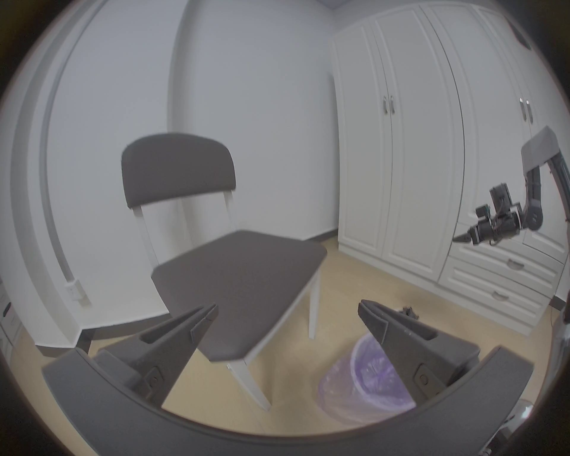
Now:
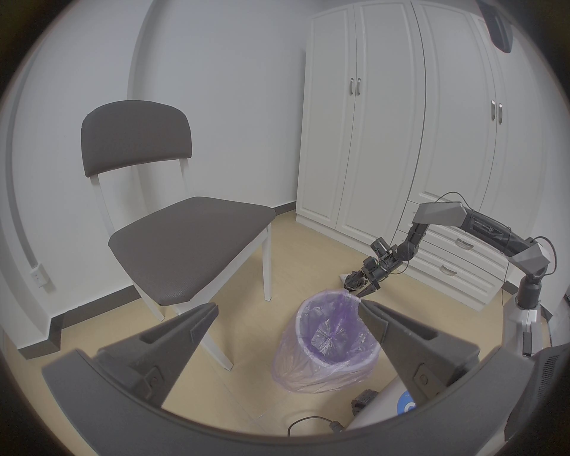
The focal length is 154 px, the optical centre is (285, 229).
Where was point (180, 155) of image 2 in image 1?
[224, 188]
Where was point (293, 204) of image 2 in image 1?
[334, 232]
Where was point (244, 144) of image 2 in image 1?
[284, 174]
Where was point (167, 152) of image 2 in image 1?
[211, 186]
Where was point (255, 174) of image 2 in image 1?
[295, 203]
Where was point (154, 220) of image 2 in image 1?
[199, 255]
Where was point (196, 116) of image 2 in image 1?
[237, 149]
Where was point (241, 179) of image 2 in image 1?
[282, 209]
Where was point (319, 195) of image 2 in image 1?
[363, 222]
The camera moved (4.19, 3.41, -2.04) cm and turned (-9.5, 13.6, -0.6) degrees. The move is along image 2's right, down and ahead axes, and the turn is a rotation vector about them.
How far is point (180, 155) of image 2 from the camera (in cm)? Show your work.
In image 1: (224, 188)
Lens distortion: too large to triangulate
Estimated depth: about 46.5 cm
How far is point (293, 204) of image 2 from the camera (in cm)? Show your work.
In image 1: (334, 232)
Lens distortion: small
Corrected for the turn = (334, 232) rotated by (9.5, -13.6, 0.6) degrees = (296, 207)
Shift in x = 296 - 293 = 3 px, too small to triangulate
Estimated depth: about 161.9 cm
